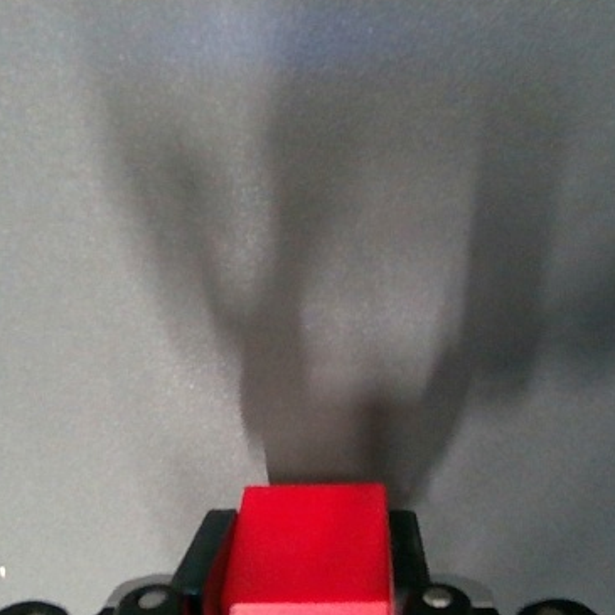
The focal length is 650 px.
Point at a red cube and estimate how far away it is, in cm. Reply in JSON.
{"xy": [307, 590], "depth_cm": 12.8}
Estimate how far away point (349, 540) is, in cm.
13.9
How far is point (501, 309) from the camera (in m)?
0.15
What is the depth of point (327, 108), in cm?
12.4
